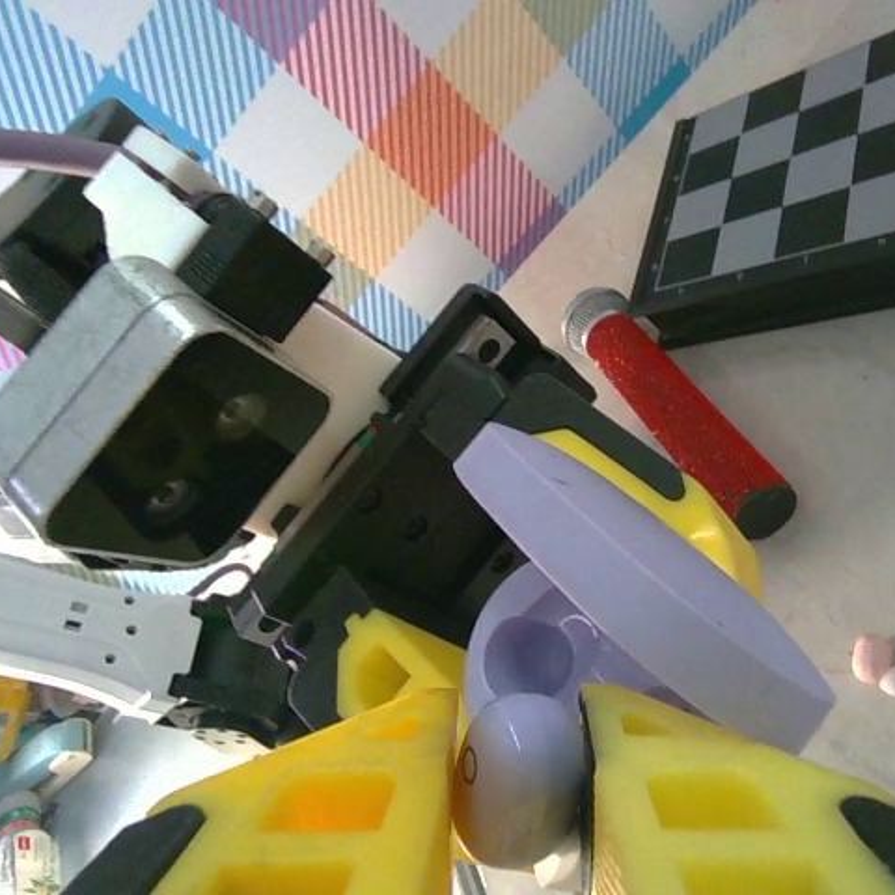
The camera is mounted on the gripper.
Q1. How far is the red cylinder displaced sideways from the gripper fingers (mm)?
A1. 106 millimeters to the right.

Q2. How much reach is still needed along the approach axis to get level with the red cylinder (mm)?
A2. 287 millimeters.

